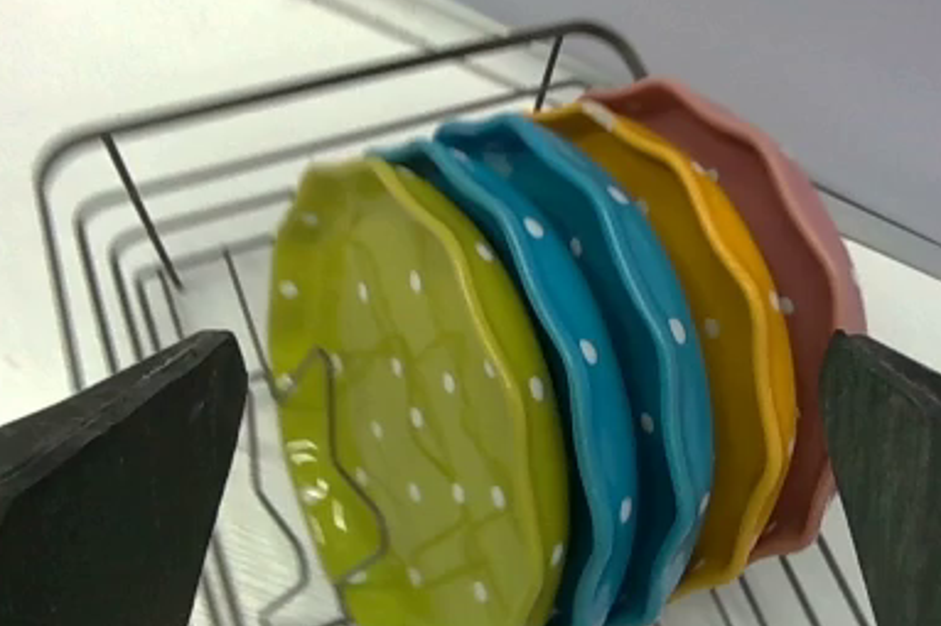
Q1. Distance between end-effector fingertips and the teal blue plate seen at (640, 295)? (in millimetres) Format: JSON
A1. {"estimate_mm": 139}

